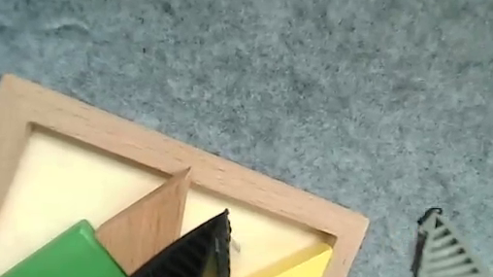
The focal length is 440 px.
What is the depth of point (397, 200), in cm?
16.3
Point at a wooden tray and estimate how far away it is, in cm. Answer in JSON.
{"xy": [54, 161], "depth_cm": 13.0}
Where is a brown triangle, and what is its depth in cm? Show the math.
Pixel: (147, 226)
Edge pixels: (110, 253), (185, 196)
Apparent size = sqrt((185 - 110)^2 + (253 - 196)^2) = 94 px
Actual size: about 2.8 cm
Depth = focal length * actual size / apparent size = 440 * 2.8 / 94 = 13.1 cm
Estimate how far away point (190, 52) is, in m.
0.138
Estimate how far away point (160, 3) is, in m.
0.134
